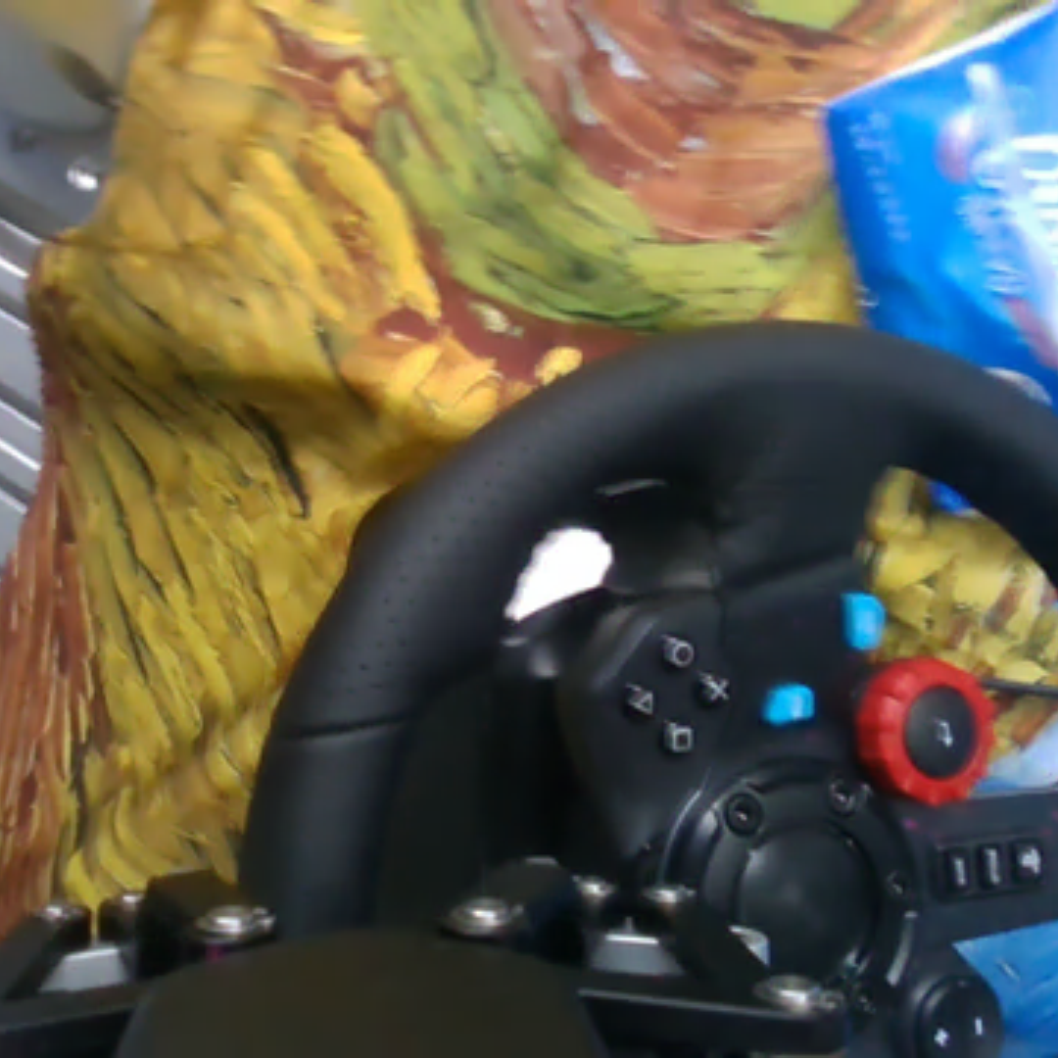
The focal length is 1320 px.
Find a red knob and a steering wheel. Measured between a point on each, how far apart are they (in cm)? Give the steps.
Red knob: pixel (930, 715), depth ≈ 33.5 cm
Steering wheel: pixel (803, 812), depth ≈ 33.0 cm
Gap across the image ≈ 4.0 cm
Depth gap = 33.5 - 33.0 = 0.5 cm
Distance = √(gap across the image² + depth gap²) = √(4.0² + 0.5²) = 4.0 cm
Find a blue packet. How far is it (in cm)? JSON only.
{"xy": [1038, 265], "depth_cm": 40.8}
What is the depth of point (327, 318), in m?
0.562
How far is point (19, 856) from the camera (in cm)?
66.2
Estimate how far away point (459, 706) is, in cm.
30.7
